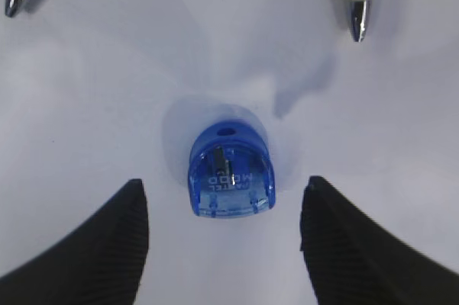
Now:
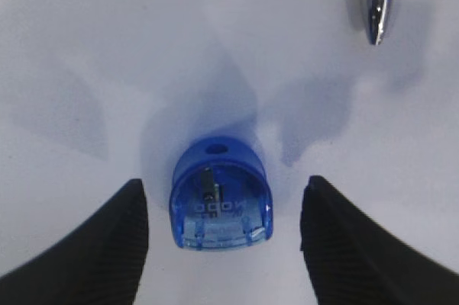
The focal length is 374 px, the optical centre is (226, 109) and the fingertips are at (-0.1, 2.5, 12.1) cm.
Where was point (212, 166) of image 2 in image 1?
[223, 145]
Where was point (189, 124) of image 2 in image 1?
[202, 112]
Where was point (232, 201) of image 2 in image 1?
[240, 174]
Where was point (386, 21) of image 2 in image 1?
[366, 20]
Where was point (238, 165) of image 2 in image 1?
[245, 145]
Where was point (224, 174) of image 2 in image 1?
[233, 152]
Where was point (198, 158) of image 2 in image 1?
[210, 139]
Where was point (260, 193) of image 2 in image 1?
[263, 169]
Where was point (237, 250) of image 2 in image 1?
[246, 217]
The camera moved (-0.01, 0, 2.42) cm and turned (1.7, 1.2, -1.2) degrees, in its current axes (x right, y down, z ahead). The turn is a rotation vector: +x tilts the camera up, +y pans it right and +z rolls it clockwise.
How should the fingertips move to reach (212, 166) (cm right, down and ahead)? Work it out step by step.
Same point in image 1: (223, 145)
Lens distortion: small
With the camera's turn undone = (223, 145) rotated by (-1.7, -1.2, 1.2) degrees = (214, 156)
Shift in y = 156 - 166 = -10 px
Pixels from centre = 156 - 109 = 47 px
Depth = (focal length · move down - pixels from centre · move ahead) / shift = (374 · 0 - 47 · 2.42) / (-10) = (0 - 113.74) / (-10) = -113.74 / (-10) = 11.4 cm
Right of the camera = (x - centre x) · depth / focal length = (212 - 226) · 11.4 / 374 = -0.4 cm
Down from the camera = (y - centre y) · depth / focal length = (166 - 109) · 11.4 / 374 = 1.7 cm
From the fingertips = (right, down, depth) - fingertips = (-0.4, 1.7, 11.4) - (-0.1, 2.5, 12.1) = (-0.3, -0.8, -0.7) cm
Between the fingers? maybe
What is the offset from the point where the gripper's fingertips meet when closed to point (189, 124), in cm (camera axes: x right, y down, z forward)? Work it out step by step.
Same point in image 1: (202, 112)
Lens distortion: small
With the camera's turn undone = (202, 112) rotated by (-1.7, -1.2, 1.2) degrees = (194, 123)
Shift in x = 194 - 189 = 5 px, too small to triangulate
Estimated depth ≈ 13.6 cm
Right of the camera = (x - centre x) · depth / focal length = (189 - 226) · 13.6 / 374 = -1.3 cm
Down from the camera = (y - centre y) · depth / focal length = (124 - 109) · 13.6 / 374 = 0.5 cm
From the fingertips = (right, down, depth) - fingertips = (-1.3, 0.5, 13.6) - (-0.1, 2.5, 12.1) = (-1.2, -2.0, 1.5) cm
Between the fingers? no
